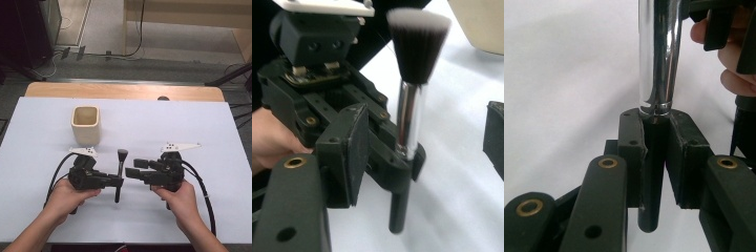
the brush located at (410, 121) distance to camera (cm) ... 11
sensor-to-cup located at (503, 21) distance (cm) ... 21
measured depth of the spot at pixel (453, 195) (cm) ... 19
foreground pick, the spot at pixel (337, 21) vs the spot at pixel (453, 80) ... spot at pixel (337, 21)
depth reading for the spot at pixel (484, 29) (cm) ... 23
